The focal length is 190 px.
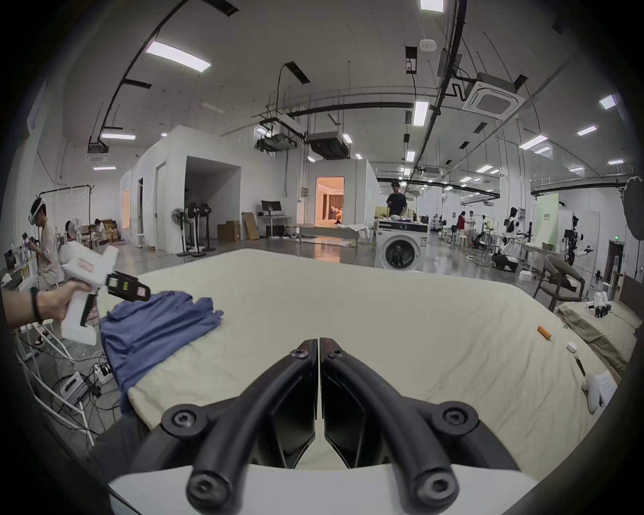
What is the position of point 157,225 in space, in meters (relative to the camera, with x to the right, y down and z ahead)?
(-4.326, -0.862, 3.741)

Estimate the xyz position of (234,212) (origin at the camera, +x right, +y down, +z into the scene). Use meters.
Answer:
(-2.750, -1.432, 5.496)

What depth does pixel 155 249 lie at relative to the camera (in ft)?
13.12

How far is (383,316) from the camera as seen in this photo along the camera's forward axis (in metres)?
0.57

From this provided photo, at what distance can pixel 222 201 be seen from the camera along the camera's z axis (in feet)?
18.26

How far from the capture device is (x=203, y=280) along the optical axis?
755 mm

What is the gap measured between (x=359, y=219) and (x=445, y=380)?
7.02 metres

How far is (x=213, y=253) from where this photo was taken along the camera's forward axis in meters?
3.77

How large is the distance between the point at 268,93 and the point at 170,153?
13.642 feet

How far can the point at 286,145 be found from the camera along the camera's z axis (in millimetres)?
6039

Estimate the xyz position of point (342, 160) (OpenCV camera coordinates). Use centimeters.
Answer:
(79.7, -377.4, 674.7)

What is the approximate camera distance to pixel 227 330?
449 millimetres

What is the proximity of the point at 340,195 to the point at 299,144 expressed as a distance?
260.8cm

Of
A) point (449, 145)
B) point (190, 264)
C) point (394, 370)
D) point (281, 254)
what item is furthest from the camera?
point (449, 145)

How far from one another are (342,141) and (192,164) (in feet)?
16.05

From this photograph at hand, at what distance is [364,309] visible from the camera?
611 millimetres

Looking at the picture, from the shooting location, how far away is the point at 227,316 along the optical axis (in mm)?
514

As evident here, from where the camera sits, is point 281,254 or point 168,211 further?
point 168,211

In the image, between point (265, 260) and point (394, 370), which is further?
point (265, 260)

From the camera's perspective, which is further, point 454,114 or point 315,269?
point 454,114

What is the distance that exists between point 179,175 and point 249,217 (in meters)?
2.61

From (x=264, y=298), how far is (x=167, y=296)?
361mm

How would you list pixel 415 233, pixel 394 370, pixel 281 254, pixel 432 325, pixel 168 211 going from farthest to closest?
pixel 168 211 > pixel 415 233 > pixel 281 254 > pixel 432 325 > pixel 394 370
